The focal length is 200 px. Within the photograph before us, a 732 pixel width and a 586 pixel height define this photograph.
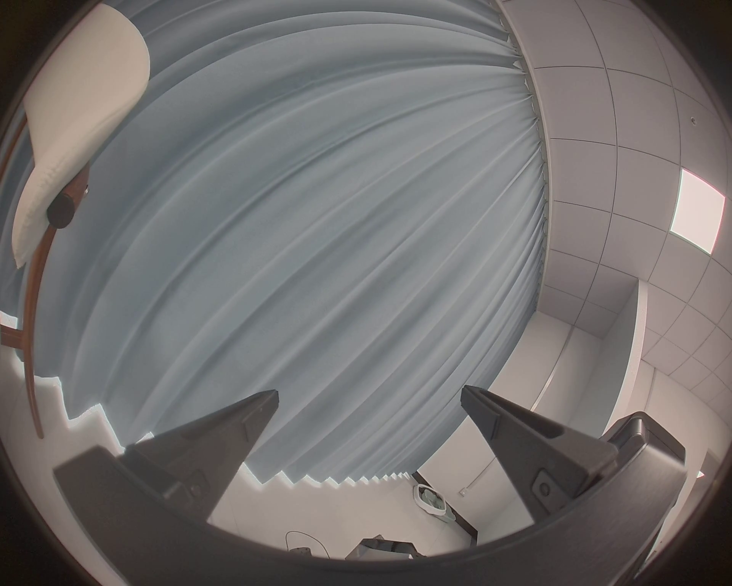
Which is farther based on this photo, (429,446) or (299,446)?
(429,446)

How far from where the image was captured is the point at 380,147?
434 mm

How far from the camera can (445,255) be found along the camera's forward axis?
678 mm

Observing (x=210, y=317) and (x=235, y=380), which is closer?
(x=210, y=317)

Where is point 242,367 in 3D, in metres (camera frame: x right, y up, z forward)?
(-0.312, -0.185, 0.430)

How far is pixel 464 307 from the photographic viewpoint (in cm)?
93.1

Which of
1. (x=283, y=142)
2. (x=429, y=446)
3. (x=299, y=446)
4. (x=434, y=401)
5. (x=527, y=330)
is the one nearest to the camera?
(x=283, y=142)

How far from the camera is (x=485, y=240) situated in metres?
0.844

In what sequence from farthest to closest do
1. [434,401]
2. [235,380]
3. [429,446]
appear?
[429,446] > [434,401] > [235,380]

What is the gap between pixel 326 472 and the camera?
82.7cm

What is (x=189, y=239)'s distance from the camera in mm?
304

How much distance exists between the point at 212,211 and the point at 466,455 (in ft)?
9.552

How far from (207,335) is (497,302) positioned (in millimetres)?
1502

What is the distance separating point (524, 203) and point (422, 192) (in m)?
0.986

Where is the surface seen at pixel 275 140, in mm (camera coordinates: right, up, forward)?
(-170, 287, 293)

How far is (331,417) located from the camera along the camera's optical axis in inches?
26.57

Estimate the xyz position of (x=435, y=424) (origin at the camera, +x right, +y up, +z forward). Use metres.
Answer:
(0.570, -1.084, 1.407)

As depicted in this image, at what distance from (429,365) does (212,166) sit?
1.067m

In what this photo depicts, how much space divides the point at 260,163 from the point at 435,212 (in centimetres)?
50.0

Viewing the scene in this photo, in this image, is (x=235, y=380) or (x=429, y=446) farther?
(x=429, y=446)

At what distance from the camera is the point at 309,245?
0.482 meters

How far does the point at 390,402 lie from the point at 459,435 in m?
1.848

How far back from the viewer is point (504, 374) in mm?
2205
